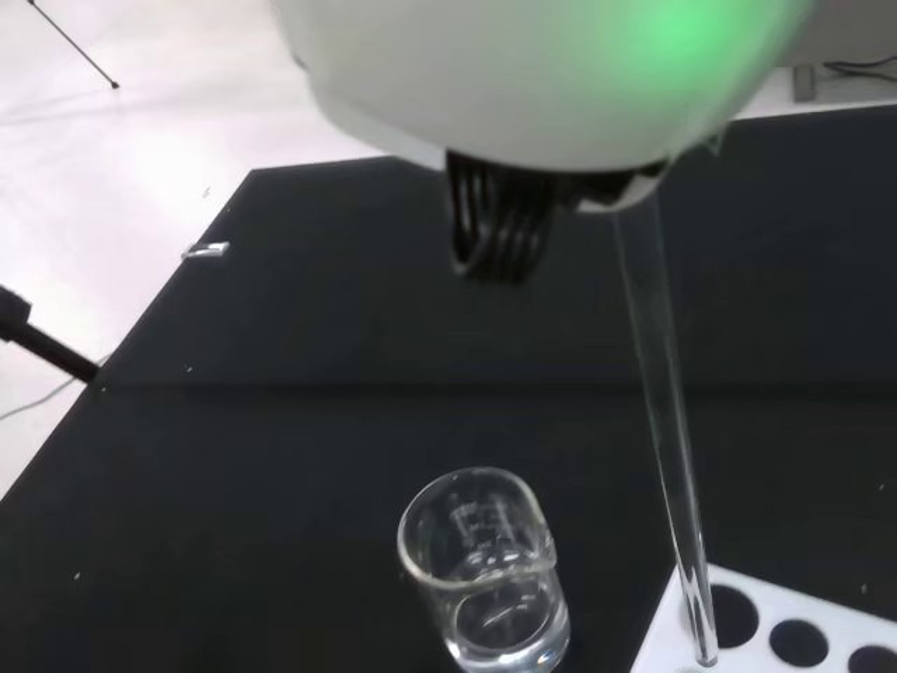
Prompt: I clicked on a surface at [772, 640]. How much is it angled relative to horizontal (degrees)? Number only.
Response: 7

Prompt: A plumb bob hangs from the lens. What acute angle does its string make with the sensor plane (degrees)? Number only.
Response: 39

